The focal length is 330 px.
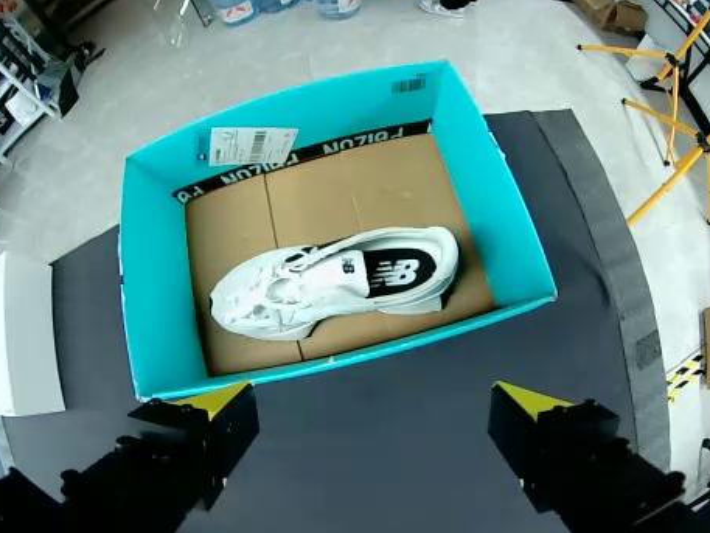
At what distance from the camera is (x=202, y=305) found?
1.371 ft

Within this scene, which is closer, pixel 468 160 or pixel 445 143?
pixel 468 160

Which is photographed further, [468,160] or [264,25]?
[264,25]

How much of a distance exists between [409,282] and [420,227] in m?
0.09

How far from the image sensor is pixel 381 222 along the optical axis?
0.42 metres

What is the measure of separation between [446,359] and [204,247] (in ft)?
1.20

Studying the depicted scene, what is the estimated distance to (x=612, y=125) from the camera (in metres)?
1.27

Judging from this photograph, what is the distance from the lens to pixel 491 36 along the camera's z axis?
4.830 feet

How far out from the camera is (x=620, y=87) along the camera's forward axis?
133.1 cm

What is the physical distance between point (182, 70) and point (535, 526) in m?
2.51

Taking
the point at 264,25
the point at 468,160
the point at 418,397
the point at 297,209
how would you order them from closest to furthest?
the point at 468,160 → the point at 418,397 → the point at 297,209 → the point at 264,25

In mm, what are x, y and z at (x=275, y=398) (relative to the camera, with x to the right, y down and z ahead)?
(-104, 170, 390)

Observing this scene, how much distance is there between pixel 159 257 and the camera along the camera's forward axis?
35.9cm

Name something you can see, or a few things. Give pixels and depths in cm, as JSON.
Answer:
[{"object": "teal shoebox", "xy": [153, 277], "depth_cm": 33.4}]

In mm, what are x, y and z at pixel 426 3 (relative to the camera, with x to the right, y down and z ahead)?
(429, -1701, 1568)

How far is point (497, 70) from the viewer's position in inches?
55.12

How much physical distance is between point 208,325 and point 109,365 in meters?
0.24

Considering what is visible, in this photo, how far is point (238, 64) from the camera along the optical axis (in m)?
1.56
